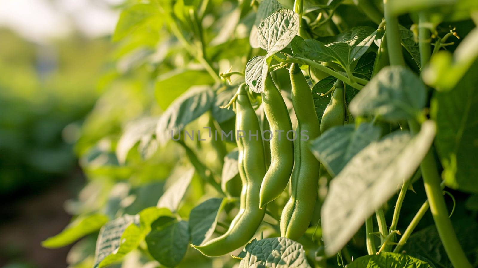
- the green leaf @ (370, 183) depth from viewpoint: 9.6 in.
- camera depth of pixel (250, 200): 15.3 in.
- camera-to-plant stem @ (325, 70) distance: 13.2 in.
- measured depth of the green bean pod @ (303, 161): 14.0 in.
